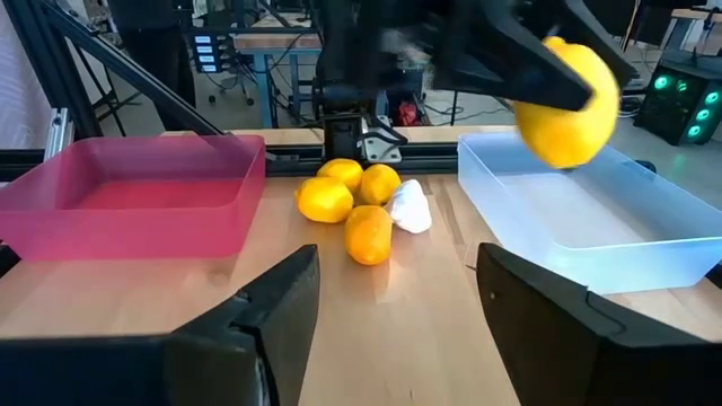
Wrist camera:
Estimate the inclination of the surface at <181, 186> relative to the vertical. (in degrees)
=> 87
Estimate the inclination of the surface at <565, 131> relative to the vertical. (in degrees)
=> 2
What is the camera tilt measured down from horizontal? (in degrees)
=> 33
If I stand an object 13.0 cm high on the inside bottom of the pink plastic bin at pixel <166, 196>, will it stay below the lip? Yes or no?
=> no
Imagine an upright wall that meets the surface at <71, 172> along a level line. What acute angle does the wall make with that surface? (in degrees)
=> 5
